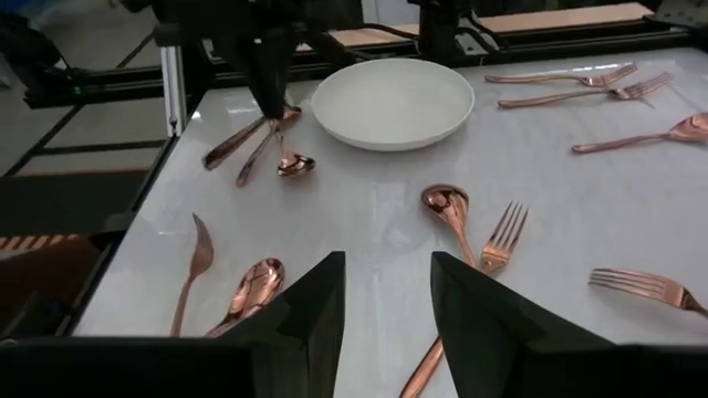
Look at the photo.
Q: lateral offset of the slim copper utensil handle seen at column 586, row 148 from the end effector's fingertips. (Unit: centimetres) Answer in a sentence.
To be in line with the slim copper utensil handle seen at column 586, row 148, the fingertips should slide 23.5 centimetres to the right.

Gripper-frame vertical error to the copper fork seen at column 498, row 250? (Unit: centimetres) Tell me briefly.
Move the gripper 8.8 centimetres down.

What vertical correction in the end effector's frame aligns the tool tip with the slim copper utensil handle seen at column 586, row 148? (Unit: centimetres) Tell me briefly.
You'd move 2.6 centimetres down.

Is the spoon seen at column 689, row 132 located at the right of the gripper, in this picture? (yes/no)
Yes.

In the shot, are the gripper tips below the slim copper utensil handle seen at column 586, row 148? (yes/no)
Yes.

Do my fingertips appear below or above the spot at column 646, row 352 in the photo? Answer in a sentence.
In the photo, the fingertips are above the spot at column 646, row 352.

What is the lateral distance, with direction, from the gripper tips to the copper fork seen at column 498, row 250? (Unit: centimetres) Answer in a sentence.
The lateral shift required before the jaws line up with the copper fork seen at column 498, row 250 is 10.8 centimetres to the right.

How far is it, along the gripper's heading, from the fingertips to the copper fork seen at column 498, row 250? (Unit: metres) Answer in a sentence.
Projected onto the approach axis, the distance from the fingertips to the copper fork seen at column 498, row 250 comes to 0.168 metres.

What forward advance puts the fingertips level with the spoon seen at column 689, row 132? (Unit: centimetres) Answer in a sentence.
The remaining forward travel before the fingers are even with the spoon seen at column 689, row 132 is 27.7 centimetres.

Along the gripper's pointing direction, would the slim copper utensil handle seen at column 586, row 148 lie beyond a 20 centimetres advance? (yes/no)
Yes.

